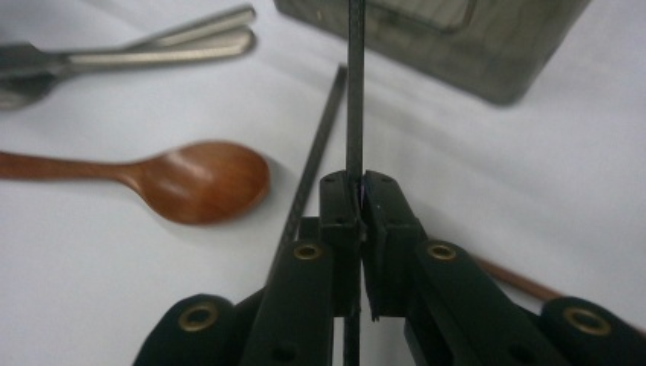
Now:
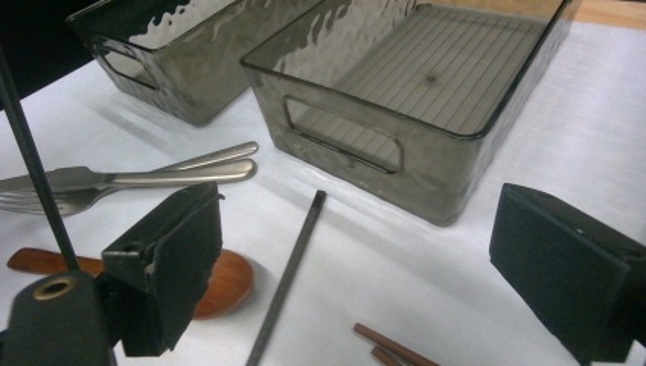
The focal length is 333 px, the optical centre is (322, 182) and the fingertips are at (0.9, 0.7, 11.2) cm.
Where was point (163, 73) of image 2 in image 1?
out of view
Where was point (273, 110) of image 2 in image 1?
out of view
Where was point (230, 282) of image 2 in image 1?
[239, 181]
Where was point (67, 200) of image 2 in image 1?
[15, 89]
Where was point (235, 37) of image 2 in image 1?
out of view
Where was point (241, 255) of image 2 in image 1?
[249, 148]
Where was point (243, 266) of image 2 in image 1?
[253, 161]
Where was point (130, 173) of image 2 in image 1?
[90, 51]
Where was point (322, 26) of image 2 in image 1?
out of view
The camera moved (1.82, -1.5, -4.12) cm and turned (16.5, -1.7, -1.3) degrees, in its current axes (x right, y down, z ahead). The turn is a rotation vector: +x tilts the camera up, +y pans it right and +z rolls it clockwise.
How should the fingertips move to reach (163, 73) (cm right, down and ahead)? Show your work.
Match in image 1: out of view, so can't triangulate
Depth: about 25.2 cm
Right of the camera = (x - centre x) * depth / focal length = (163 - 322) * 25.2 / 333 = -12.0 cm
Down from the camera = (y - centre y) * depth / focal length = (73 - 182) * 25.2 / 333 = -8.2 cm
Offset = (right, down, depth) - fingertips = (-12.0, -8.2, 25.2) - (0.9, 0.7, 11.2) = (-12.9, -8.9, 14.0) cm
Is that point where the fingertips would close? no
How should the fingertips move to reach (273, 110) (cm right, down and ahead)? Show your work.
Match in image 1: out of view, so can't triangulate
Depth: about 22.3 cm
Right of the camera = (x - centre x) * depth / focal length = (273 - 322) * 22.3 / 333 = -3.3 cm
Down from the camera = (y - centre y) * depth / focal length = (110 - 182) * 22.3 / 333 = -4.8 cm
Offset = (right, down, depth) - fingertips = (-3.3, -4.8, 22.3) - (0.9, 0.7, 11.2) = (-4.2, -5.5, 11.1) cm
Is that point where the fingertips would close? no
